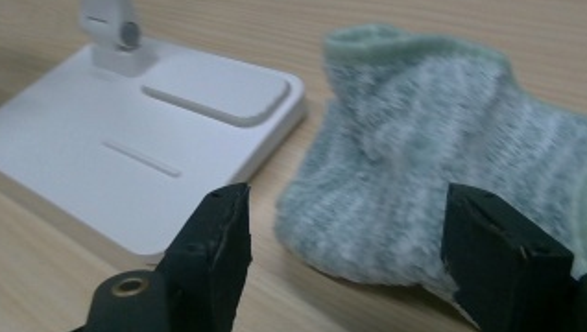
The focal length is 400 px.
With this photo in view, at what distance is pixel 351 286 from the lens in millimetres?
151

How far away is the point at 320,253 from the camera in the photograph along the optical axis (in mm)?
140

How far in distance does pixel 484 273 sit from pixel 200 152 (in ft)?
0.479

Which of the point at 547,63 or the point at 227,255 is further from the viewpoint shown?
the point at 547,63

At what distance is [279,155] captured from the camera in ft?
0.677

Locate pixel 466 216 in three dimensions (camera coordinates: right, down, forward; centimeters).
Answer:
(3.6, 1.1, 8.2)

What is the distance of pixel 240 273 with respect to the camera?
0.274 feet

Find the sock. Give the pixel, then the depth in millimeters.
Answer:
(477,170), 133 millimeters

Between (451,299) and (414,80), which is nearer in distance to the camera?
(451,299)

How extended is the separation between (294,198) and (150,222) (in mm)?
62

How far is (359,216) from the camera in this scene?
0.136 m

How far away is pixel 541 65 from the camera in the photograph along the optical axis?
0.226 m

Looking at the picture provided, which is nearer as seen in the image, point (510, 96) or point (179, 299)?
point (179, 299)

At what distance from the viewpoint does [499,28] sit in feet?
0.845

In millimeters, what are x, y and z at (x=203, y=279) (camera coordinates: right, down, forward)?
(-15, 19, 68)

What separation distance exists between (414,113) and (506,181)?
0.039 metres

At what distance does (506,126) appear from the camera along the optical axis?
5.63 inches

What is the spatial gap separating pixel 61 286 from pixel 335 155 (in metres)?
0.129
